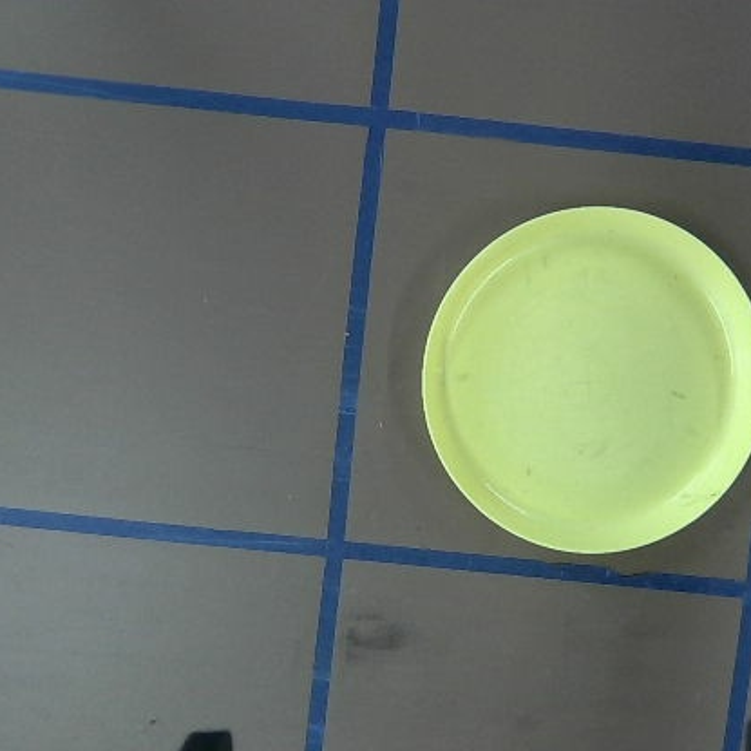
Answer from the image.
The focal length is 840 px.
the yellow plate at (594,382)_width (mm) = 185
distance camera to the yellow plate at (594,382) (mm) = 462
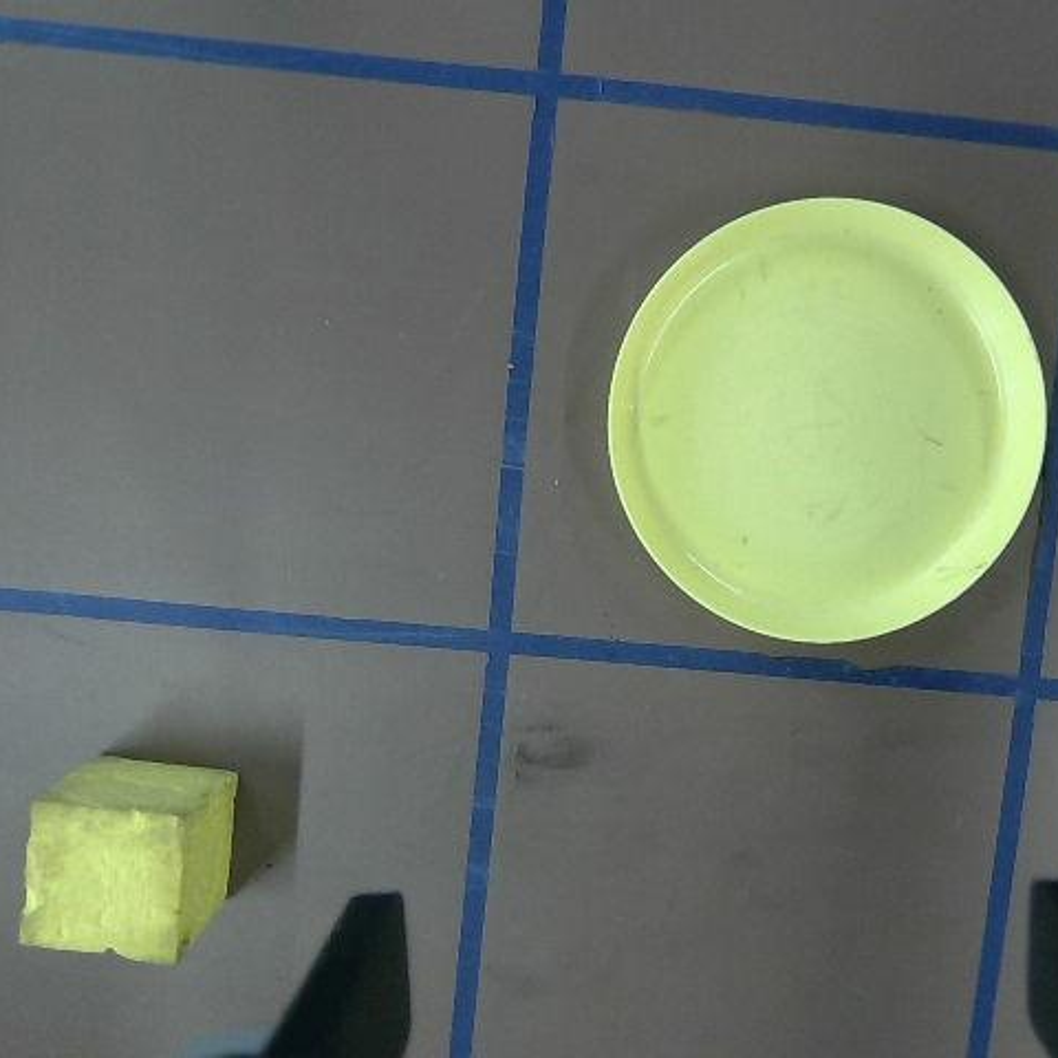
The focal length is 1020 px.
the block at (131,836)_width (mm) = 79
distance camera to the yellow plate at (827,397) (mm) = 441
